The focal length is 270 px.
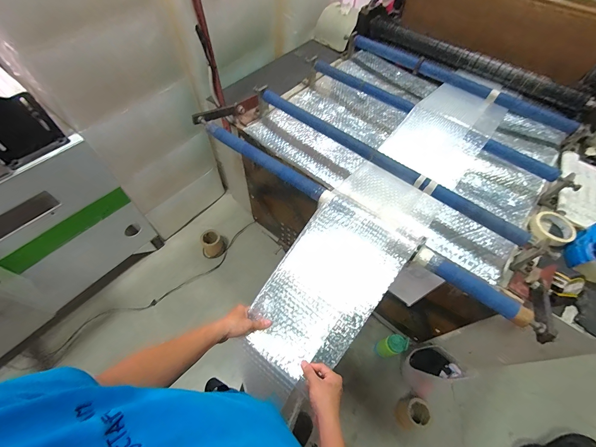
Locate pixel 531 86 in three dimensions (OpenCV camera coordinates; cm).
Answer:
(81.7, -48.1, 94.8)

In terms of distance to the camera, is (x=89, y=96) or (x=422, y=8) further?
(x=422, y=8)

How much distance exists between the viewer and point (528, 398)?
1.160 meters

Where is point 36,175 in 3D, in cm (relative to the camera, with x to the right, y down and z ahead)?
(-82.9, -15.3, 85.9)

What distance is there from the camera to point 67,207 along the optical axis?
99.5 centimetres

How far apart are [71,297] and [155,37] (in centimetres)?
113.5

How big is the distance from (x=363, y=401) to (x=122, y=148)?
1.426m

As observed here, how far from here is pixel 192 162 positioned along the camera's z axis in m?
1.385

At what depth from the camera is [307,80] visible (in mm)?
1052

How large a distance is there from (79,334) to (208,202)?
877mm

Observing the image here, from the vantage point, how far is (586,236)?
66.9cm

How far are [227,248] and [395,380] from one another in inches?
40.53

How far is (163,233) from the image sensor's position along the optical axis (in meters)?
1.499

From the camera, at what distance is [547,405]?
44.25 inches

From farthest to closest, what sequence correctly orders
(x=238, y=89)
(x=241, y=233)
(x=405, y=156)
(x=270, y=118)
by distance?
(x=241, y=233) > (x=238, y=89) > (x=270, y=118) > (x=405, y=156)

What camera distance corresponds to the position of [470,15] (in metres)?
1.054

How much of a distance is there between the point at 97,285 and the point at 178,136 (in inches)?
31.70

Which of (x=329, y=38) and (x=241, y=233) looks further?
(x=241, y=233)

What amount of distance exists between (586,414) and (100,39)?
7.222 ft

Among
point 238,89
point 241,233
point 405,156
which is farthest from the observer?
point 241,233

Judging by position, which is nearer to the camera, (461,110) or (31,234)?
(461,110)

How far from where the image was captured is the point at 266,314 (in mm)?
607

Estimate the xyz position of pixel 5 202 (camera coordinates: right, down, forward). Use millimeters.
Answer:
(-901, -64, 835)
